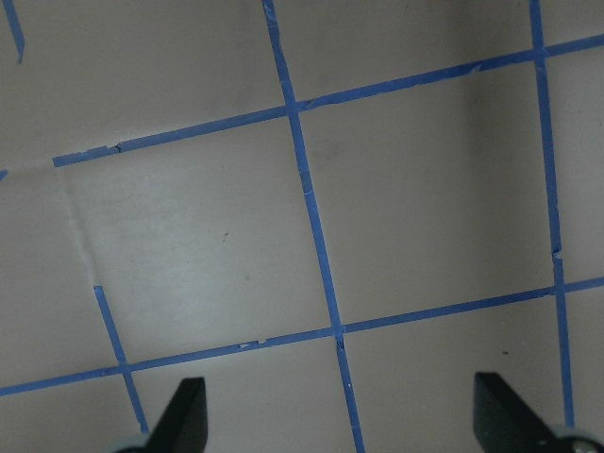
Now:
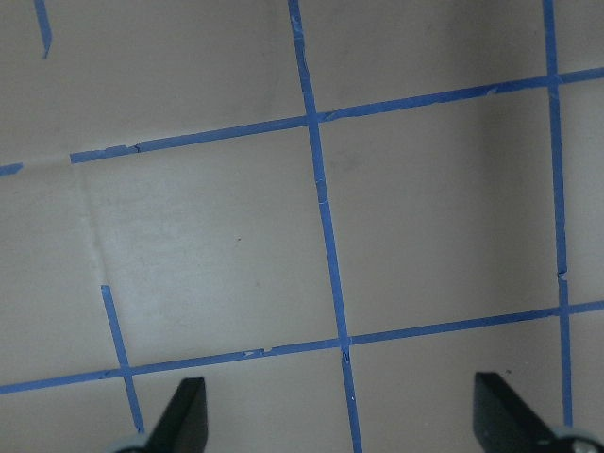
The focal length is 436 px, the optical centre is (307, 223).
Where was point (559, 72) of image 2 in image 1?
[545, 44]
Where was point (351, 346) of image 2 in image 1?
[345, 334]
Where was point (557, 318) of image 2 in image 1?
[553, 297]
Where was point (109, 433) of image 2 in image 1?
[114, 428]
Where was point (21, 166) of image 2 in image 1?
[6, 173]
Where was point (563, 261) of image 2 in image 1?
[558, 240]
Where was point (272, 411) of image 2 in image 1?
[270, 402]
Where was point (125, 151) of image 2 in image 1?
[106, 152]
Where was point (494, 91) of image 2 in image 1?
[478, 68]
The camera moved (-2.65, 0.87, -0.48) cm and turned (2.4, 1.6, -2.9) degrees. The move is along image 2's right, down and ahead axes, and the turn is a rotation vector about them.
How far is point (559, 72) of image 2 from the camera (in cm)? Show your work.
In image 1: (545, 44)
Lens distortion: small
Without the rotation = (545, 44) rotated by (-2.4, -1.6, 2.9) degrees = (534, 79)
Disparity in x = 534 - 559 = -25 px
Pixels from centre = 534 - 307 = 227 px
Depth = (focal length * move right - pixels from centre * move ahead) / disparity = (436 * (-2.65) - 227 * (-0.48)) / (-25) = (-1155.4 - (-108.96)) / (-25) = -1046.44 / (-25) = 41.9 cm
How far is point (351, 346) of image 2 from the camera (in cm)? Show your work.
In image 1: (345, 334)
Lens distortion: small
Without the rotation = (345, 334) rotated by (-2.4, -1.6, 2.9) degrees = (327, 355)
Disparity in x = 327 - 351 = -24 px
Pixels from centre = 327 - 307 = 20 px
Depth = (focal length * move right - pixels from centre * move ahead) / disparity = (436 * (-2.65) - 20 * (-0.48)) / (-24) = (-1155.4 - (-9.6)) / (-24) = -1145.8 / (-24) = 47.7 cm
